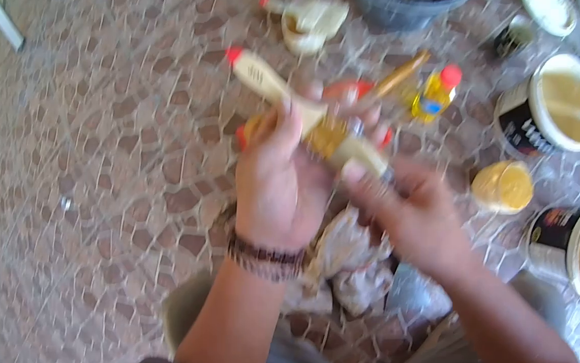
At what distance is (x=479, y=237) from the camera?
0.559 meters

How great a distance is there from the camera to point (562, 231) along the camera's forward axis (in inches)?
16.17

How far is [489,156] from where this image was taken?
0.548 meters

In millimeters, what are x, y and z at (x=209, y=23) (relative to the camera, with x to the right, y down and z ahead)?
(-213, -382, 688)

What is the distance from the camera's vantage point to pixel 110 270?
68.6 cm

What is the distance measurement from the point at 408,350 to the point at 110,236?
0.743 metres

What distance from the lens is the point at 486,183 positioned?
18.84 inches

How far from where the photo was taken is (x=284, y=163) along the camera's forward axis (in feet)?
0.727

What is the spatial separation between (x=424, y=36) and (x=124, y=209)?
0.814 meters

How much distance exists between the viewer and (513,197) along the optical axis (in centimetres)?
49.0

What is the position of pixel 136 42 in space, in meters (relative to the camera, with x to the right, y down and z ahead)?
(-0.440, -0.366, 0.729)

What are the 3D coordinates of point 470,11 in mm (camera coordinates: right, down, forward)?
(420, -409, 577)

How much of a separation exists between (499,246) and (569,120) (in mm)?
318

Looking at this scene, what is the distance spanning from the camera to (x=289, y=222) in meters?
0.225

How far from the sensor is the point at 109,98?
71.9 cm

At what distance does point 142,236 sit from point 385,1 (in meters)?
0.701

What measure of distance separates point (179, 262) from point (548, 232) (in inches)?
30.91
